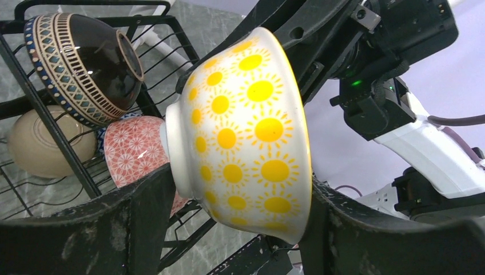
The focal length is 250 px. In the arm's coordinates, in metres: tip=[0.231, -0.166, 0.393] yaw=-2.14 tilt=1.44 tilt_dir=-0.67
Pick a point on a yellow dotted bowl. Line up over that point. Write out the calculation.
Yellow dotted bowl: pixel (238, 132)
Where the gripper would land: (93, 236)
Error right in the image ≈ -0.031 m (as if seen from straight overhead; perspective puts the point's pixel right of the landing spot)
Error up in the image ≈ -0.009 m (as if seen from straight overhead; perspective puts the point's pixel above the landing spot)
Image right, in the arm's axes = (cos(yaw), sin(yaw)) = (cos(-2.14), sin(-2.14)) = (-0.539, -0.842)
Image up, in the arm's axes = (-sin(yaw), cos(yaw)) = (0.842, -0.539)
Move = error right × image right + error up × image up = -0.031 × (-0.539, -0.842) + (-0.009) × (0.842, -0.539) = (0.009, 0.031) m
Target = tip + move = (0.231, -0.166) + (0.009, 0.031) = (0.240, -0.135) m
Distance to move = √(0.009² + 0.031²) = 0.032 m
Already lined up (within 0.02 m)? 0.032 ≥ 0.02, so no
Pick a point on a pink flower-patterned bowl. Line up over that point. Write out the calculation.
Pink flower-patterned bowl: pixel (135, 136)
Where the gripper would land: (93, 236)
Error right in the image ≈ -0.035 m (as if seen from straight overhead; perspective puts the point's pixel right of the landing spot)
Error up in the image ≈ 0.053 m
Image right, in the arm's axes = (cos(yaw), sin(yaw)) = (cos(-2.14), sin(-2.14)) = (-0.539, -0.842)
Image up, in the arm's axes = (-sin(yaw), cos(yaw)) = (0.842, -0.539)
Move = error right × image right + error up × image up = -0.035 × (-0.539, -0.842) + 0.053 × (0.842, -0.539) = (0.063, 0.001) m
Target = tip + move = (0.231, -0.166) + (0.063, 0.001) = (0.294, -0.165) m
Distance to move = √(0.063² + 0.001²) = 0.063 m
Already lined up (within 0.02 m)? 0.063 ≥ 0.02, so no
